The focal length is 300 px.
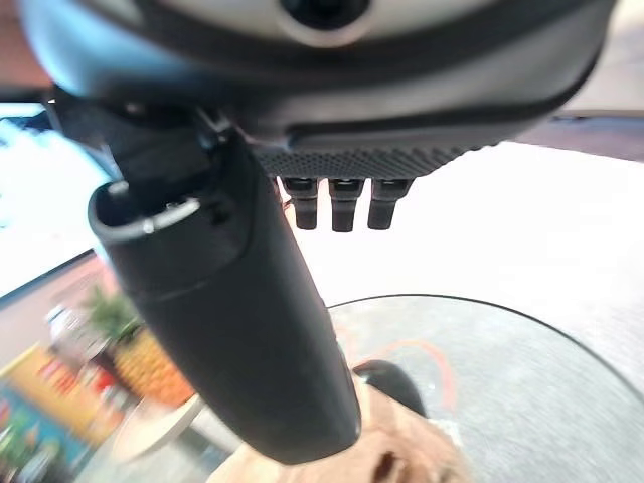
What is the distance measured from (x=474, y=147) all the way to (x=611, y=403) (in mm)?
634

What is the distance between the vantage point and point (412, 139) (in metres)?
0.060

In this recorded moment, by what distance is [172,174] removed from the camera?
61 mm

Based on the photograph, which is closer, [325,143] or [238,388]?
[325,143]

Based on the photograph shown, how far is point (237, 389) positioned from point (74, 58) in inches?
3.04

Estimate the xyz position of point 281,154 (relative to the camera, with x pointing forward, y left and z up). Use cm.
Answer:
(7.1, 0.9, 2.3)

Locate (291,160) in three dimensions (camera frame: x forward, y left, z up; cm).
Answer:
(7.5, 0.7, 2.3)

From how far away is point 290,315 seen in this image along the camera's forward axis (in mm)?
78

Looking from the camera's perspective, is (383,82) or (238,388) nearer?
(383,82)

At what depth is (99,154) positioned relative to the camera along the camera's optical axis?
5.9cm

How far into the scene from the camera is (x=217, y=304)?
69 mm

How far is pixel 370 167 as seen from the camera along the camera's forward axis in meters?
0.081

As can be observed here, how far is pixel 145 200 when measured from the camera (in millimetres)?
62

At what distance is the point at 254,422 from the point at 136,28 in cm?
9.3

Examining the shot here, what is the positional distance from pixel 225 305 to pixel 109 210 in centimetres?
3.0

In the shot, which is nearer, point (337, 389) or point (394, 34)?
point (394, 34)

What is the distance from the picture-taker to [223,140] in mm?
61
